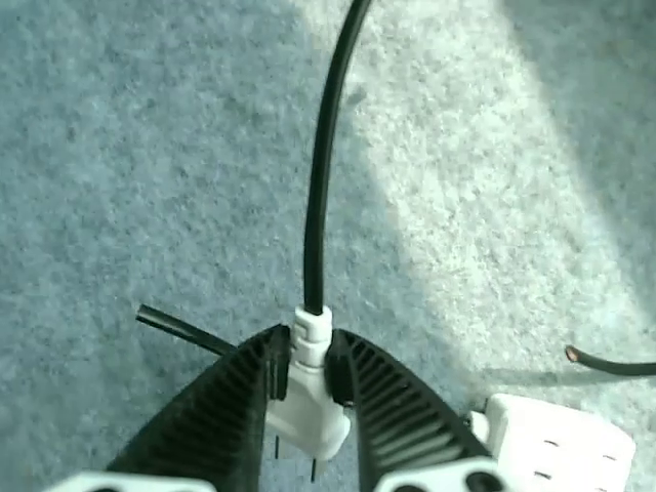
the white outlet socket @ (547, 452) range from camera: 17.0 centimeters.
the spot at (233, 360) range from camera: 10.7 centimeters.
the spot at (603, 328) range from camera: 19.1 centimeters.
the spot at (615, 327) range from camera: 19.1 centimeters.
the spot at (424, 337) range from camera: 18.5 centimeters.
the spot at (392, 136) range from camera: 18.2 centimeters.
